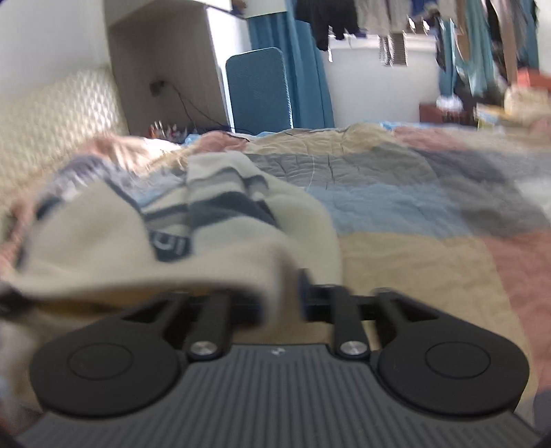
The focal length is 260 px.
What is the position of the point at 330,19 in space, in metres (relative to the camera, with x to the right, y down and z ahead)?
(0.265, -1.026, 1.055)

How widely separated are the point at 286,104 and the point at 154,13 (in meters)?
0.96

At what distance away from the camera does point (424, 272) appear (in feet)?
0.80

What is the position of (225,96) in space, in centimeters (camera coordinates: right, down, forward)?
(-33.7, -70.6, 142.2)

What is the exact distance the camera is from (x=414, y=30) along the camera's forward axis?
115.8cm

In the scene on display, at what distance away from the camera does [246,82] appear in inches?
52.93

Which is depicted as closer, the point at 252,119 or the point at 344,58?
the point at 252,119

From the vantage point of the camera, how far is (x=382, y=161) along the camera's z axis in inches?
19.75

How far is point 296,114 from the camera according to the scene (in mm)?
2050

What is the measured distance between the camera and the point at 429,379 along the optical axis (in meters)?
0.04

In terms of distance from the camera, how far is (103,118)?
3.169 feet

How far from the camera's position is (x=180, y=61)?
127.9 cm

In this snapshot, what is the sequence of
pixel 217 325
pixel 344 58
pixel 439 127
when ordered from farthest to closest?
1. pixel 344 58
2. pixel 439 127
3. pixel 217 325

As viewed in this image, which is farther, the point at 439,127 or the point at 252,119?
the point at 252,119

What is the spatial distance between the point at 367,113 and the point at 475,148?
1751 millimetres

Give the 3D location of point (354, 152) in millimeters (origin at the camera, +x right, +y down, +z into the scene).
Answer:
(173, -141, 572)

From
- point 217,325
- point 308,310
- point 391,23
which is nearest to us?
point 217,325

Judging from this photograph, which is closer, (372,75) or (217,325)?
(217,325)

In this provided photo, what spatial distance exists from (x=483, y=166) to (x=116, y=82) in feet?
5.15

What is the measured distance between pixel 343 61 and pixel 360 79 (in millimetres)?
204

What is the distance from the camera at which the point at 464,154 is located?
0.46 meters

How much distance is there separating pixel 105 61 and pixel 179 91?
21.10 inches

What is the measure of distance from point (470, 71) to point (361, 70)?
103.6 centimetres
